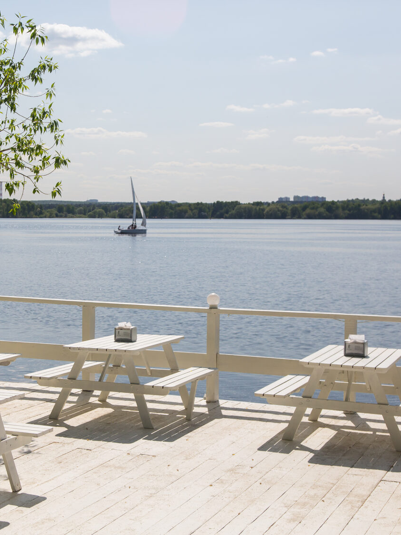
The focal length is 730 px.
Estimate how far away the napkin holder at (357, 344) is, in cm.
548.4
